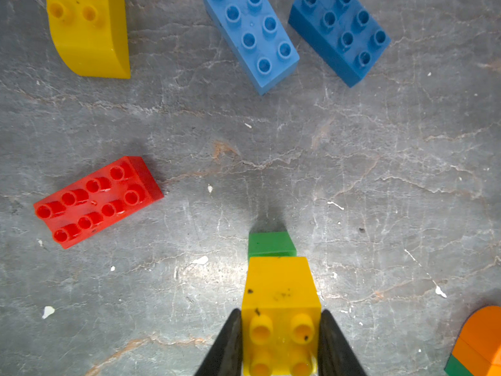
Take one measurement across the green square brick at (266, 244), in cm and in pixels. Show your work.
True span: about 3.1 cm
Edge pixels: (248, 246), (293, 243)
Apparent span = sqrt((293 - 248)^2 + (246 - 243)^2) = 45 px
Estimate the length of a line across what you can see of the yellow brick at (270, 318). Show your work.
True span: about 3.0 cm
Edge pixels: (242, 318), (319, 318)
Apparent span = 319 - 242 = 77 px
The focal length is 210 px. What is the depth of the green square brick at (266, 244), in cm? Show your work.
Distance = focal length * true span / apparent span = 210 * 3.1 / 45 = 14.5 cm
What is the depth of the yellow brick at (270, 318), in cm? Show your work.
Distance = focal length * true span / apparent span = 210 * 3.0 / 77 = 8.2 cm
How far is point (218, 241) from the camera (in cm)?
17.0
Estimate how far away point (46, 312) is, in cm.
16.0
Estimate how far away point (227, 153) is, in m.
0.16
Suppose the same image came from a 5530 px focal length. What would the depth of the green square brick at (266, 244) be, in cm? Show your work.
Distance = focal length * true span / apparent span = 5530 * 3.1 / 45 = 381.0 cm
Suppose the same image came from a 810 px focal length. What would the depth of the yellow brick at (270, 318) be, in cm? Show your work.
Distance = focal length * true span / apparent span = 810 * 3.0 / 77 = 31.6 cm
